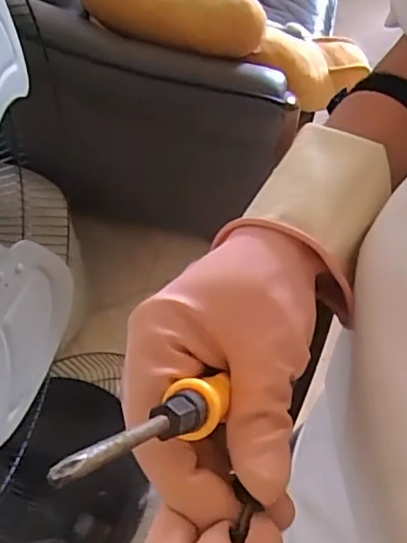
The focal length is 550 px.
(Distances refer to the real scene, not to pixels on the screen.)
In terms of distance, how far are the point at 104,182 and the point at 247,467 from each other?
1093 millimetres

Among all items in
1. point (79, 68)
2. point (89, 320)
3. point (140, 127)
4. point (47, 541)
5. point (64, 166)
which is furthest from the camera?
point (89, 320)

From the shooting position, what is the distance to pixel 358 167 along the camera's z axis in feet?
0.830

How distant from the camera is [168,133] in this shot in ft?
3.392

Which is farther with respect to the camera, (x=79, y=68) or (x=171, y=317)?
(x=79, y=68)

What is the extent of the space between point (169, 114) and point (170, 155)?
138 mm

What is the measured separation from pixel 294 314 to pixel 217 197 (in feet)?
3.460

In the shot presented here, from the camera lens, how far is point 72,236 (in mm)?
1339

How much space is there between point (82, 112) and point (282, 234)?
0.843m

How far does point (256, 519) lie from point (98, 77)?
822 mm

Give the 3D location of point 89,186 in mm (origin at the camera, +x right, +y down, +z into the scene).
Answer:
(-249, -188, 1239)

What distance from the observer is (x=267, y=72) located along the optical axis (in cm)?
94.5

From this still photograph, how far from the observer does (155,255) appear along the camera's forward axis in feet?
4.709

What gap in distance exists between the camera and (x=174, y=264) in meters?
1.453

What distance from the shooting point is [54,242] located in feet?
4.038

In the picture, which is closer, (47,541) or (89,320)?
(47,541)

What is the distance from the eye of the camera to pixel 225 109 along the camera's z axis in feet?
3.098

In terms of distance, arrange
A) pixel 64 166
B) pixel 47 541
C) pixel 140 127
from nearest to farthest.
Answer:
pixel 47 541 → pixel 140 127 → pixel 64 166

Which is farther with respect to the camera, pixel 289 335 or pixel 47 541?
pixel 47 541

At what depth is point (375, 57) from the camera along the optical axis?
1894 millimetres

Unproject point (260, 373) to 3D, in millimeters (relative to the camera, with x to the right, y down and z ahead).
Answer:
(21, 37, 200)

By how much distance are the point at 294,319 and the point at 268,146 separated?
2.911ft

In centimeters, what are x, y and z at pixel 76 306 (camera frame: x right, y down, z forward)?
(-30.3, 8.5, 135.0)
